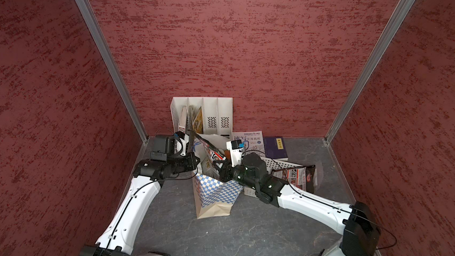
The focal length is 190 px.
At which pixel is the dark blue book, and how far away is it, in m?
(274, 147), 1.206 m
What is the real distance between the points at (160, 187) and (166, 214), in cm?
43.6
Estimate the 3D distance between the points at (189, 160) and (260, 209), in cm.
46.1
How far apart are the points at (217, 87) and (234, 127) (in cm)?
28.1
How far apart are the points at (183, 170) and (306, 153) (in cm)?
79.3
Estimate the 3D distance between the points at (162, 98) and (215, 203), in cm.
64.4
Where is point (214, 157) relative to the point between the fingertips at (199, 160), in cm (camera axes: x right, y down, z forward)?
6.3, -1.4, -3.8
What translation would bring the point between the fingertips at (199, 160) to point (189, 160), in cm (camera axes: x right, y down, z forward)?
-1.8, -0.3, -10.5
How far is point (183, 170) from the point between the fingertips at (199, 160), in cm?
10.9
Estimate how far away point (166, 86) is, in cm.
100.1
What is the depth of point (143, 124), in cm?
119.5
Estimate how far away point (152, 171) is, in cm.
51.6
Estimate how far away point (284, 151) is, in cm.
115.0
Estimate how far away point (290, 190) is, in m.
0.56
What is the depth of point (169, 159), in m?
0.62
